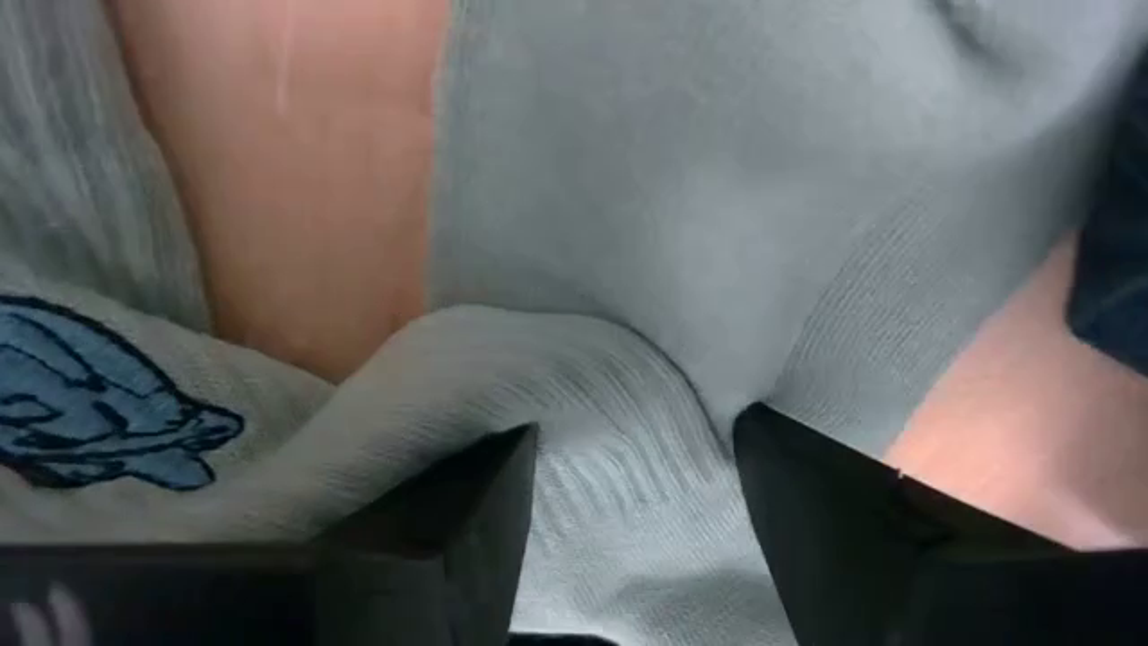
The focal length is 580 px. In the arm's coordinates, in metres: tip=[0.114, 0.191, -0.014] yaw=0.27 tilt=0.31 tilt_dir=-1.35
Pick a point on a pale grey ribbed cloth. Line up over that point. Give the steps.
Pale grey ribbed cloth: pixel (720, 214)
Spot straight below the gripper: (632, 424)
Error right in the picture ≈ 0.012 m
Error up in the picture ≈ 0.039 m
Picture right, in the arm's axes = (cos(yaw), sin(yaw)) = (cos(0.27), sin(0.27)) = (0.964, 0.267)
Picture up, in the arm's axes = (-sin(yaw), cos(yaw)) = (-0.267, 0.964)
Move = error right × picture right + error up × picture up = 0.012 × (0.964, 0.267) + 0.039 × (-0.267, 0.964) = (0.001, 0.041) m
Goal = tip + move = (0.114, 0.191) + (0.001, 0.041) = (0.115, 0.232) m
Length of the move = √(0.001² + 0.041²) = 0.041 m
Lined up before the move (within 0.02 m)? 0.041 ≥ 0.02, so no
